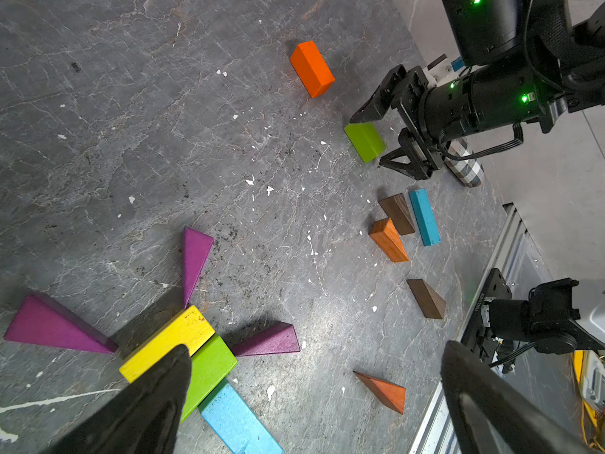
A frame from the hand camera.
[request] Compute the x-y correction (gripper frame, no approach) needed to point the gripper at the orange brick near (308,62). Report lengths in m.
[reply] left by 0.010 m, up by 0.108 m
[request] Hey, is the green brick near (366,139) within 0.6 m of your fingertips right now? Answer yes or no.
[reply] yes
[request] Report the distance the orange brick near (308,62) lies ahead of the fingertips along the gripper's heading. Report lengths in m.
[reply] 0.324 m
